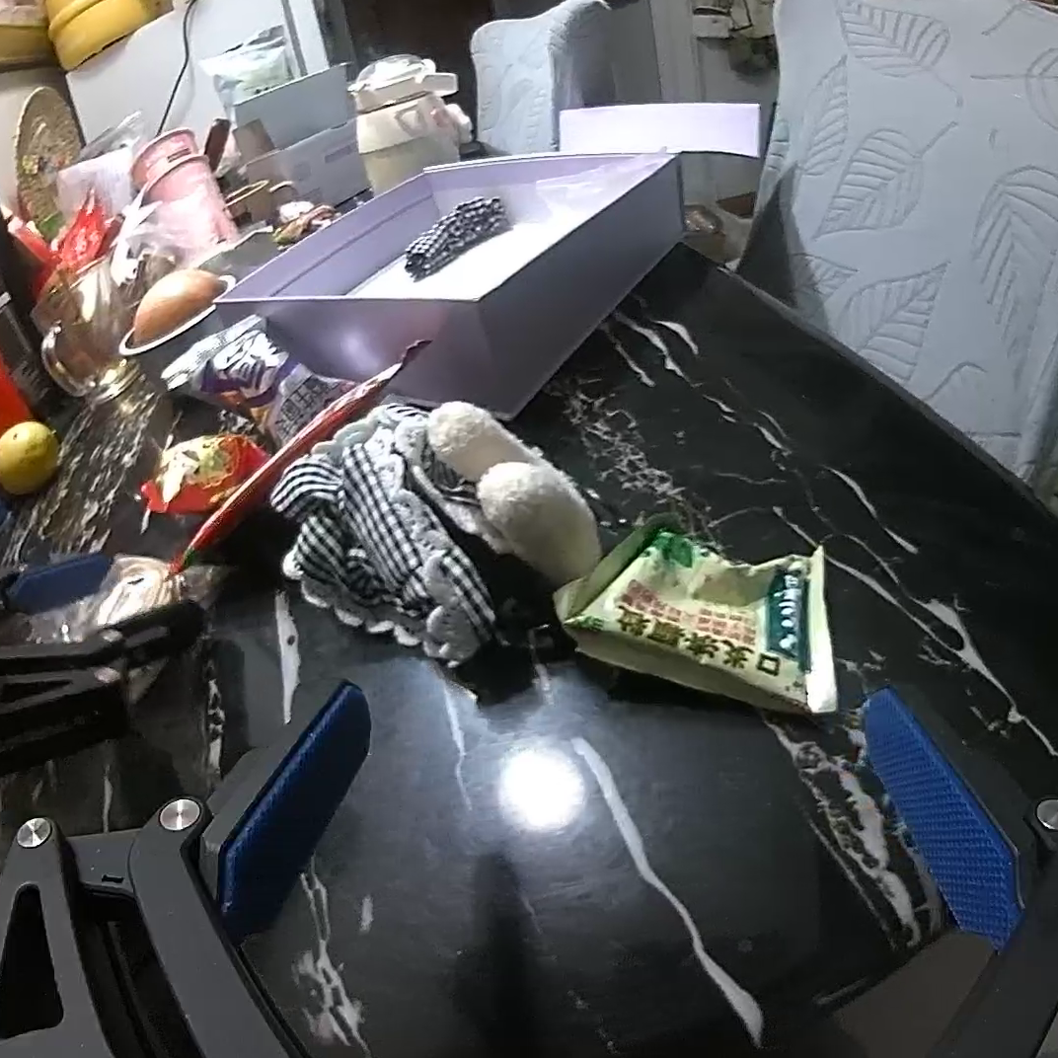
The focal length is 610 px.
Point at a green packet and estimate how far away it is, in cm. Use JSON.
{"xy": [688, 616], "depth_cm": 15.7}
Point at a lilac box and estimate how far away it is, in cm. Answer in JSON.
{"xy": [507, 313], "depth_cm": 23.6}
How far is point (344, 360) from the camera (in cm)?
28.0
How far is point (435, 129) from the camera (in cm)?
48.9
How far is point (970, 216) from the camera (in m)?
0.389
